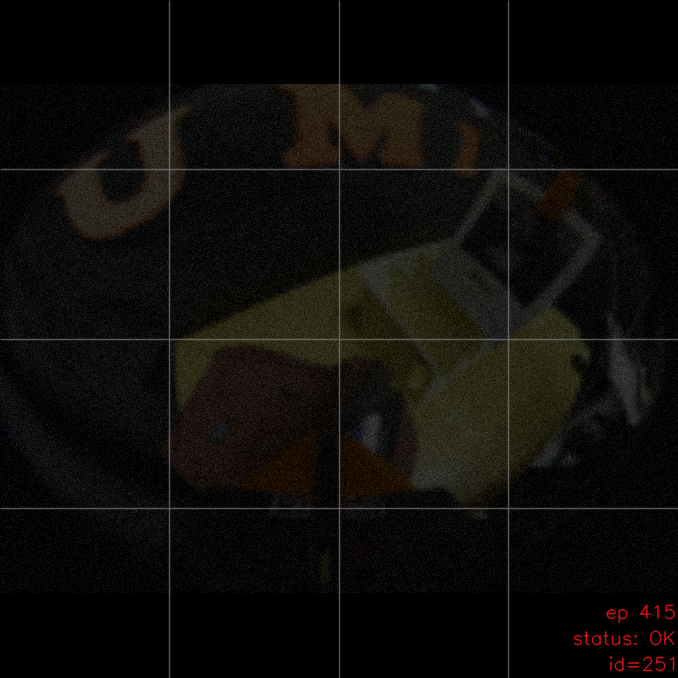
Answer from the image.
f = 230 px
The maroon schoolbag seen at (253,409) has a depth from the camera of 32 centimetres.
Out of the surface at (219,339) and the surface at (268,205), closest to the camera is the surface at (268,205).
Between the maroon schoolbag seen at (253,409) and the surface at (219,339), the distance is 33 centimetres.
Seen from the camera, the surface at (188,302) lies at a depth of 47 centimetres.
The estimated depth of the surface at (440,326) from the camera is 39 centimetres.
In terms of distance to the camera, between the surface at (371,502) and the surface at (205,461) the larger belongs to the surface at (205,461).
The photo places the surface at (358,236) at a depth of 57 centimetres.
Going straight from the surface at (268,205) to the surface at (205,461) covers 52 centimetres.
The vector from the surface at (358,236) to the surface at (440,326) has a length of 37 centimetres.
